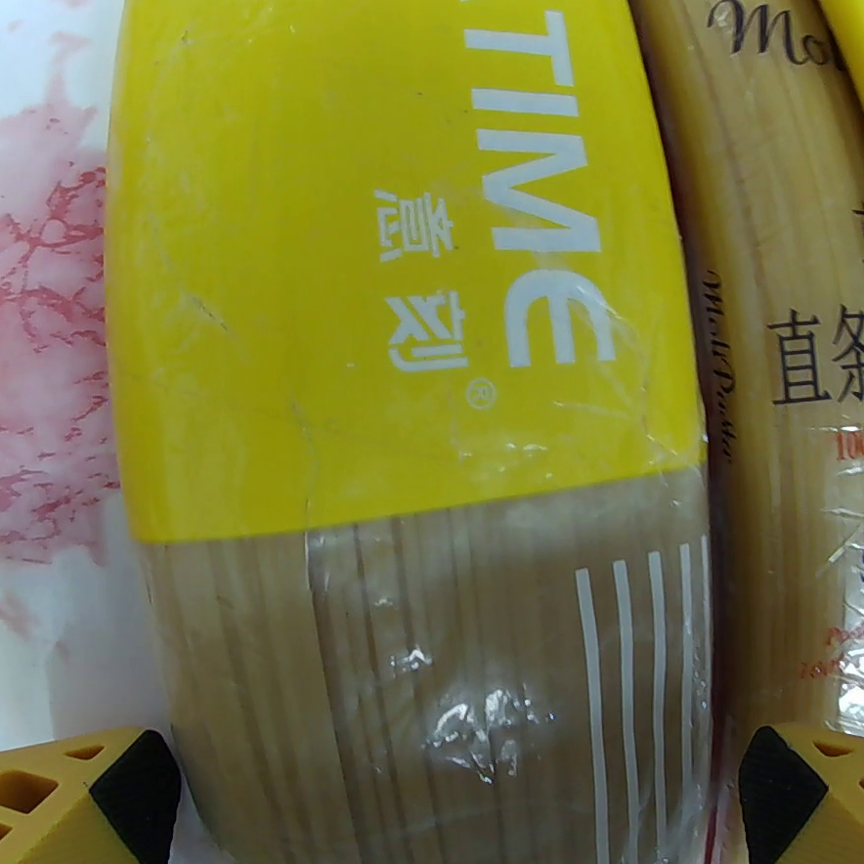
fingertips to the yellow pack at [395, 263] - 0.07 m.
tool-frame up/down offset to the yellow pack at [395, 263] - Up 0.07 m.
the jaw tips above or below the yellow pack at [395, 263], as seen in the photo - Below.
